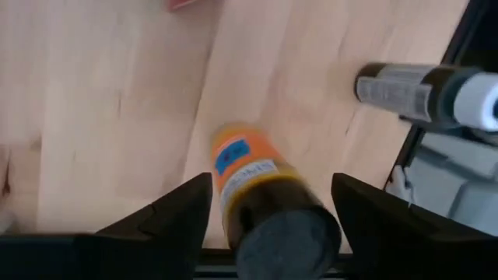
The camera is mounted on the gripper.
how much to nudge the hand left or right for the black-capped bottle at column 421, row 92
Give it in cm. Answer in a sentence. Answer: Measured sideways from the fingers, the position of the black-capped bottle at column 421, row 92 is 9.1 cm to the right.
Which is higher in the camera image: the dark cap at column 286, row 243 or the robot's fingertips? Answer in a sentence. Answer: The robot's fingertips are higher in the camera image.
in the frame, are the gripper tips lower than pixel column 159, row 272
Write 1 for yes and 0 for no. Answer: 0.
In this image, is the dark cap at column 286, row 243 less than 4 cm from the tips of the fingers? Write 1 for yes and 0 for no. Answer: 1
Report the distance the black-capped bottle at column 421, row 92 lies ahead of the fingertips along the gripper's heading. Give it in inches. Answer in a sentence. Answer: The gripper's remaining advance to be level with the black-capped bottle at column 421, row 92 is 2.1 in.
